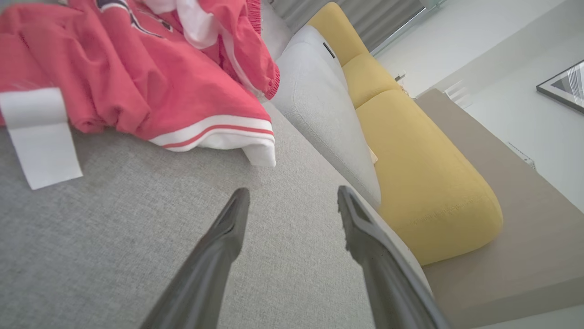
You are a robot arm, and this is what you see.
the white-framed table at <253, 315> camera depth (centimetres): No white-framed table visible
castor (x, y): No castor visible
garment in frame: Yes
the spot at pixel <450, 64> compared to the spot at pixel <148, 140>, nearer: spot at pixel <148, 140>
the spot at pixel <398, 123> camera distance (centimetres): 123.5
